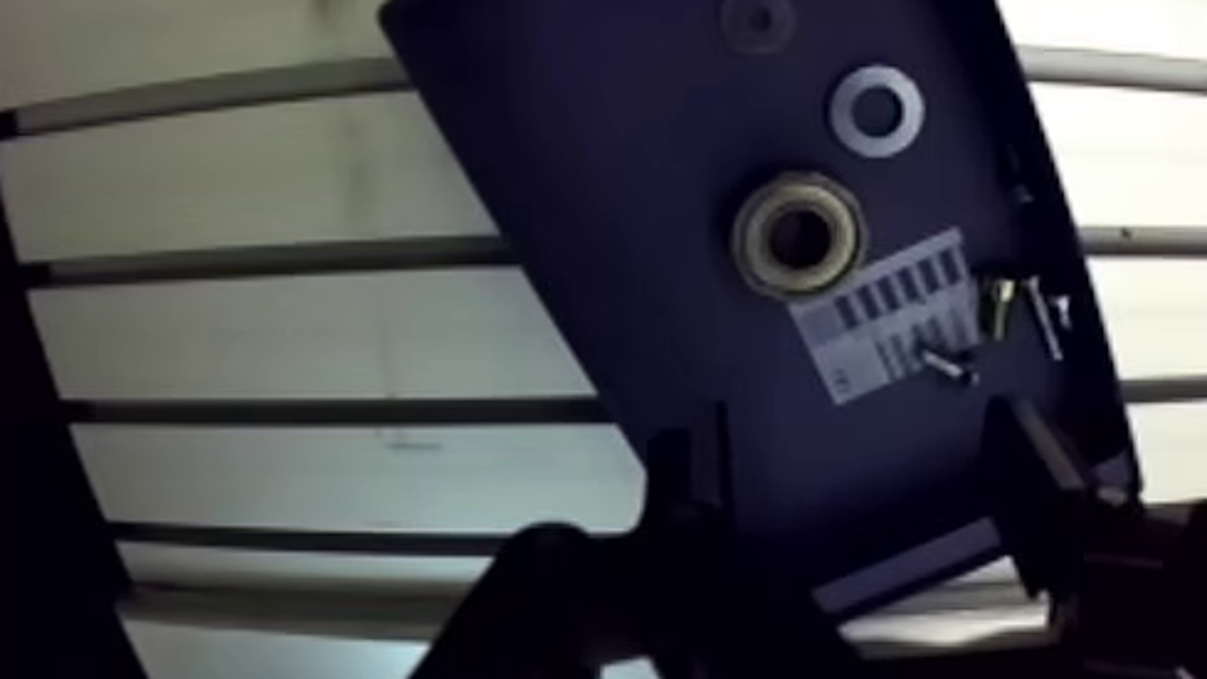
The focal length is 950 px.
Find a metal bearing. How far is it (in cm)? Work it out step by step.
Location: (800, 228)
Endpoints: (734, 235), (865, 235)
Size in the image = 865 - 734 = 131 px
Actual size: about 3.3 cm
Depth = focal length * actual size / size in the image = 950 * 3.3 / 131 = 23.9 cm
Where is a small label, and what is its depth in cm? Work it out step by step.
Location: (904, 307)
Endpoints: (811, 354), (974, 283)
Size in the image = sqrt((974 - 811)^2 + (354 - 283)^2) = 178 px
Actual size: about 4.9 cm
Depth = focal length * actual size / size in the image = 950 * 4.9 / 178 = 26.2 cm
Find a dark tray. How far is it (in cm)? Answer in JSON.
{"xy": [620, 122], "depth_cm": 23.0}
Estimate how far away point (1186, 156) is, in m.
0.24
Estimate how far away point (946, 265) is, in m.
0.25
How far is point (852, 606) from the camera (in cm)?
26.9
